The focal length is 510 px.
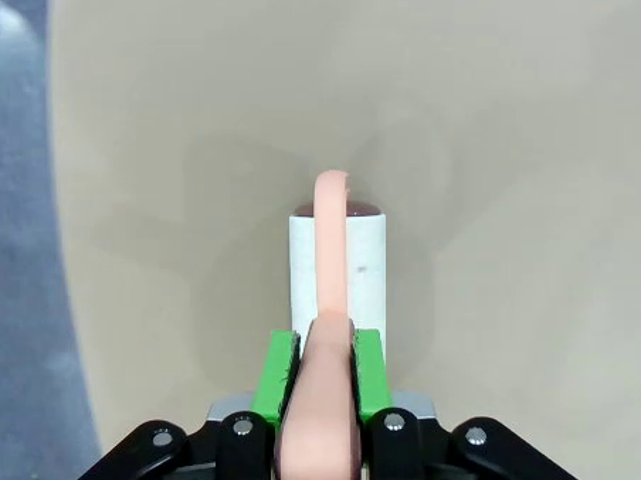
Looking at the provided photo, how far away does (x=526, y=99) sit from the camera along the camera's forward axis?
0.876 ft

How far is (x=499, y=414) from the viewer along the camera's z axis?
29.1cm

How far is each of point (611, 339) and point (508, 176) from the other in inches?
5.31

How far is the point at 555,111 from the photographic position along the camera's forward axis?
0.270 meters

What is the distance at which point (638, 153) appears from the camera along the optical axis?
28.2 cm

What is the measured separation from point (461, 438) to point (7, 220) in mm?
1241

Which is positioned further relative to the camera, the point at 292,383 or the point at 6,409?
the point at 6,409

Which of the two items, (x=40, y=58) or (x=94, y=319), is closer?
(x=94, y=319)

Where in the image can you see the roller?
(363, 266)

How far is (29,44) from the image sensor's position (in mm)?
1016

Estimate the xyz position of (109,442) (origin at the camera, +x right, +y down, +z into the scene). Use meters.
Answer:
(-0.121, 0.117, 0.264)

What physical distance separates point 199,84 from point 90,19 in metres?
0.071

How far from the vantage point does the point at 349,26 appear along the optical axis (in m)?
0.250

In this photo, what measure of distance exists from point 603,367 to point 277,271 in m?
0.223

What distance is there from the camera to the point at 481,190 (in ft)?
0.887

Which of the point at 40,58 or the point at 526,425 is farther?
the point at 40,58

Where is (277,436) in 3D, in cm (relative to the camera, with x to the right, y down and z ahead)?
(-1.0, 4.6, 11.5)

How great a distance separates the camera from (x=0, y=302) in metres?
1.094
